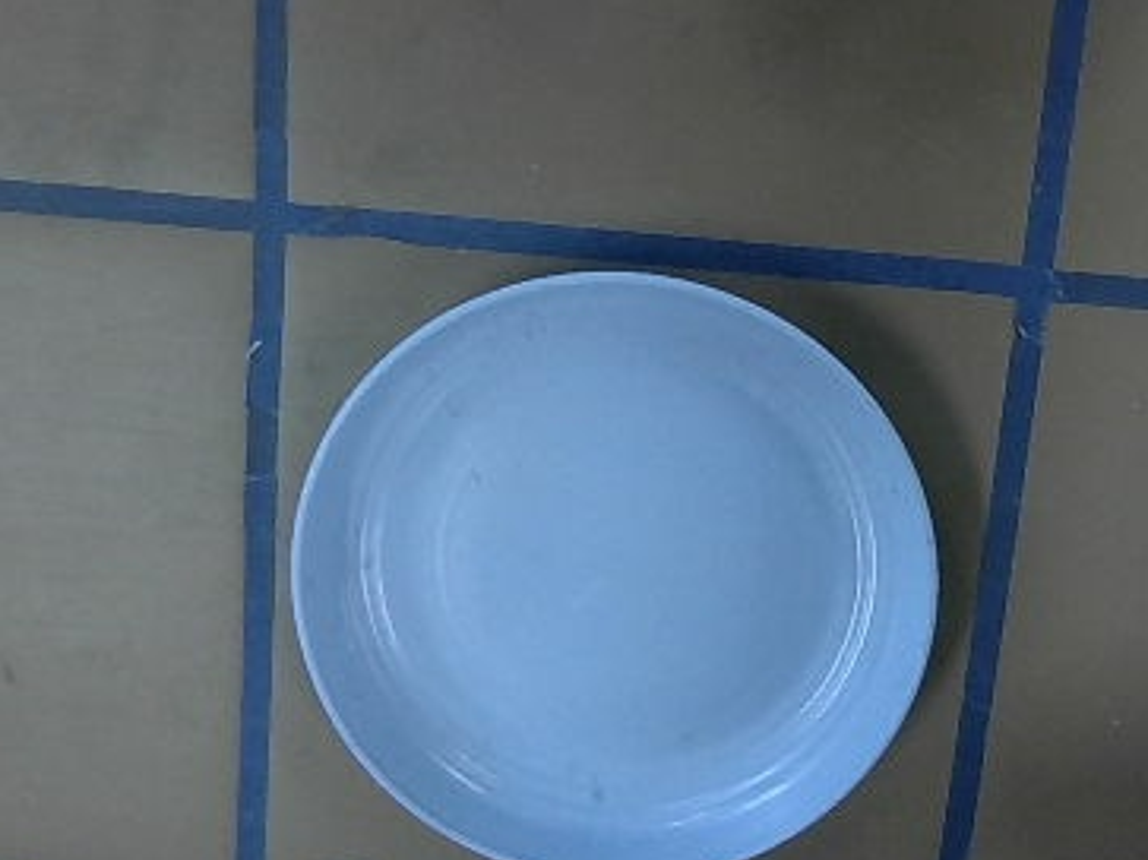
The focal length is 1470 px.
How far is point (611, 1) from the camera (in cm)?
44.0
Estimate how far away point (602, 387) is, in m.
0.461
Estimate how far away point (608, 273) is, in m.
0.457
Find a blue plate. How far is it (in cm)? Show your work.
Position in the image: (618, 558)
Opposite edges: (295, 577), (934, 577)
Size in the image = 934 - 295 = 639 px
Real size ≈ 19.8 cm
Depth = focal length × real size / size in the image = 1470 × 19.8 / 639 = 45.5 cm
